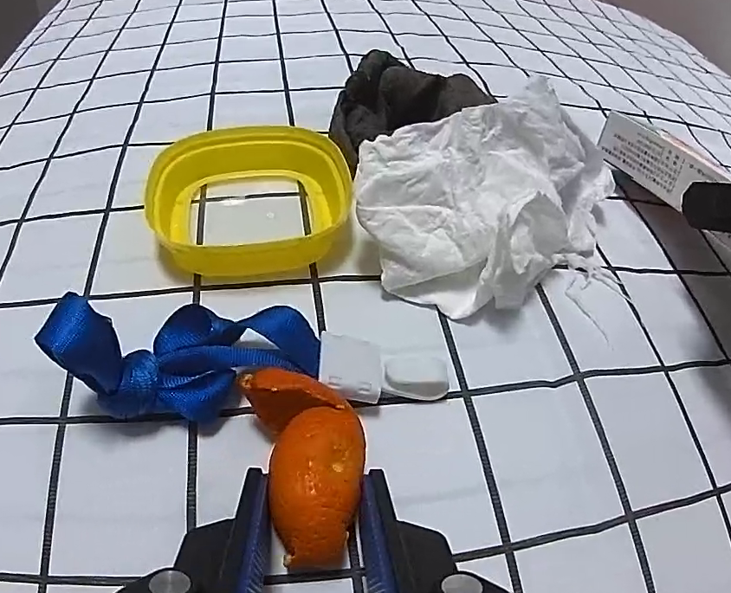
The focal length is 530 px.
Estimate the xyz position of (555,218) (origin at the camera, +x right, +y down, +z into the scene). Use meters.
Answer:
(0.062, -0.026, 0.166)

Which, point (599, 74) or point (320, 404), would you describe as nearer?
point (320, 404)

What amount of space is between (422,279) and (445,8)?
34.5 cm

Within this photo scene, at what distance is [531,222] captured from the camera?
15.7 cm

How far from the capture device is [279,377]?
123mm

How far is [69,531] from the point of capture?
10.9cm

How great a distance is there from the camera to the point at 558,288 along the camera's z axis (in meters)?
0.185

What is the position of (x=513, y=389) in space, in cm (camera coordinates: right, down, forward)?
(4.5, 2.7, 15.4)

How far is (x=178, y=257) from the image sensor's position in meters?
0.168

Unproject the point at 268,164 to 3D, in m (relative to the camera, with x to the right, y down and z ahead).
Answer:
(-0.039, -0.056, 0.214)

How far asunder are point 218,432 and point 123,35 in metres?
0.334

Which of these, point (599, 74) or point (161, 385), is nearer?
point (161, 385)

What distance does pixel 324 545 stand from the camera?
102 millimetres

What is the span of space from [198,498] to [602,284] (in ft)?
0.525

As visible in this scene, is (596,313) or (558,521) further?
(596,313)

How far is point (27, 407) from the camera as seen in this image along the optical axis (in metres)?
0.132

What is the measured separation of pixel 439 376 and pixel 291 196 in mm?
97

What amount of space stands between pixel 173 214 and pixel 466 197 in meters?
0.108

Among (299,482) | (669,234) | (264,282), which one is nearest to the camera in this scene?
(299,482)

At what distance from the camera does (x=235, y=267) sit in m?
0.169

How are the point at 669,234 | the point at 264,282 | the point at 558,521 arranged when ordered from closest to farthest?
the point at 558,521, the point at 264,282, the point at 669,234

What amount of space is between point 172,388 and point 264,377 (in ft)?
0.091

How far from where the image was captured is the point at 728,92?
0.415 metres
